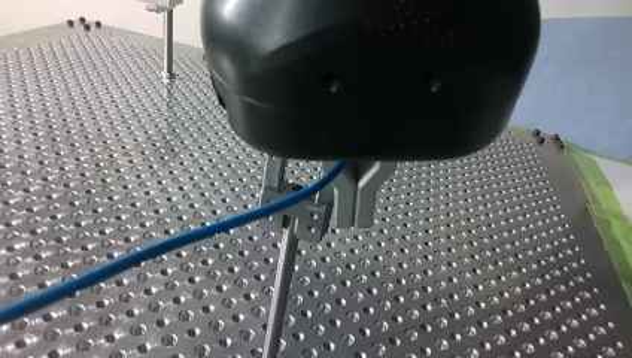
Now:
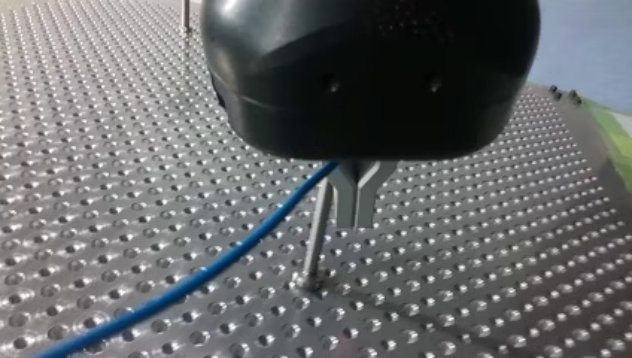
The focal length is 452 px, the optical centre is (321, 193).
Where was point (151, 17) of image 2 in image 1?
[135, 61]
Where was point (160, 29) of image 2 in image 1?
[142, 75]
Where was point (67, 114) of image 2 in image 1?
[37, 177]
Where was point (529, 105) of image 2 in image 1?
[511, 151]
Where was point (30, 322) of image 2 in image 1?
out of view
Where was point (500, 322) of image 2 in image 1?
out of view
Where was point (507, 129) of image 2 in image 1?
[486, 180]
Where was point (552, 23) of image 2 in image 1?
[537, 61]
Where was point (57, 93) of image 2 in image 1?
[29, 152]
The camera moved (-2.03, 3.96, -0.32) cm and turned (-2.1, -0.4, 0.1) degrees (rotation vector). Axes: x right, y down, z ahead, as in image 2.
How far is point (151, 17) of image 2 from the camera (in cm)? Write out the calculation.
In image 1: (135, 61)
Lens distortion: small
Without the rotation = (135, 61) rotated by (2.1, 0.4, -0.1) degrees = (136, 44)
Shift in y = 44 - 17 = 27 px
Pixels from centre = 44 - 193 = -149 px
Depth = (focal length · move down - pixels from centre · move ahead) / shift = (452 · 3.96 - (-149) · (-0.32)) / 27 = (1789.92 - 47.68) / 27 = 1742.24 / 27 = 64.5 cm
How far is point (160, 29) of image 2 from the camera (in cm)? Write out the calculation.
In image 1: (142, 75)
Lens distortion: small
Without the rotation = (142, 75) rotated by (2.1, 0.4, -0.1) degrees = (144, 58)
Shift in y = 58 - 29 = 29 px
Pixels from centre = 58 - 193 = -135 px
Depth = (focal length · move down - pixels from centre · move ahead) / shift = (452 · 3.96 - (-135) · (-0.32)) / 29 = (1789.92 - 43.2) / 29 = 1746.72 / 29 = 60.2 cm
